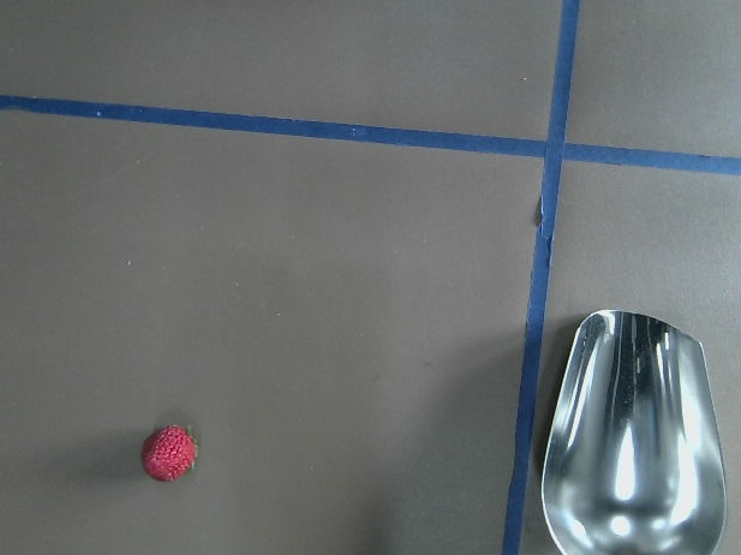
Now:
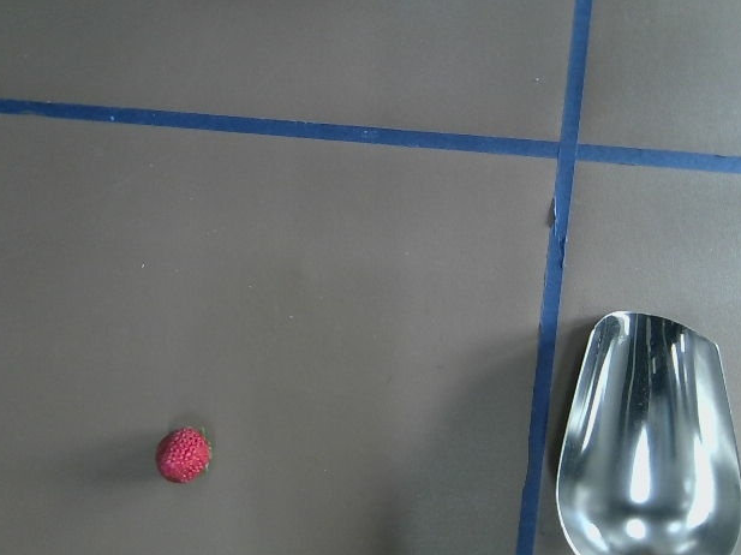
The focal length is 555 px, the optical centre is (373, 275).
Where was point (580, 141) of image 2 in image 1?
[567, 140]
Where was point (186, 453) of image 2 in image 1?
[172, 451]
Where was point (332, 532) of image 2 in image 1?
[318, 530]
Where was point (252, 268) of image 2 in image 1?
[239, 265]
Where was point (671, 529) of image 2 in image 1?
[656, 525]
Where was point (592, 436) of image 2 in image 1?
[577, 434]
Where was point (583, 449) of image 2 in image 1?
[568, 447]
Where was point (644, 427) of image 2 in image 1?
[629, 424]
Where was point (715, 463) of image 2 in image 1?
[698, 460]
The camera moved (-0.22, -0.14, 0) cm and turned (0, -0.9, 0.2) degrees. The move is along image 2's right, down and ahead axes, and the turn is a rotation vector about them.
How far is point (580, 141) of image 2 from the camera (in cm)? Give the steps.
Match in image 1: (567, 140)
Lens distortion: small
With the camera's turn undone = (567, 140) rotated by (0, 0.9, -0.2) degrees = (576, 139)
Shift in x = 576 - 580 = -4 px, too small to triangulate
Estimated depth ~ 33.2 cm
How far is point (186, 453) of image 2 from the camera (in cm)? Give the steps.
Match in image 1: (172, 451)
Lens distortion: small
With the camera's turn undone = (172, 451) rotated by (0, 0.9, -0.2) degrees = (182, 451)
Shift in x = 182 - 186 = -4 px, too small to triangulate
Estimated depth ~ 32.8 cm
